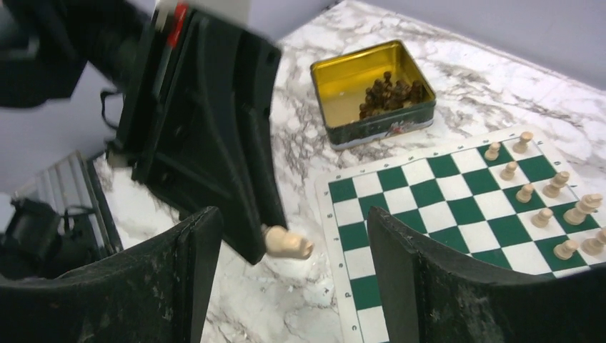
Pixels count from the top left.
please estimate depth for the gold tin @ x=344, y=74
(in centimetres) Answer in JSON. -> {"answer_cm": 58}
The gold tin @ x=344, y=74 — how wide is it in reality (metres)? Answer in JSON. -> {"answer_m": 0.18}
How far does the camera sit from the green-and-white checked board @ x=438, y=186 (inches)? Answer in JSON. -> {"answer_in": 17}
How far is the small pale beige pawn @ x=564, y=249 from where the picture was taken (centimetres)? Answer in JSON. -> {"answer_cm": 33}
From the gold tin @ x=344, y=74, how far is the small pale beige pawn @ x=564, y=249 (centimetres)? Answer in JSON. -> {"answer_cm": 42}
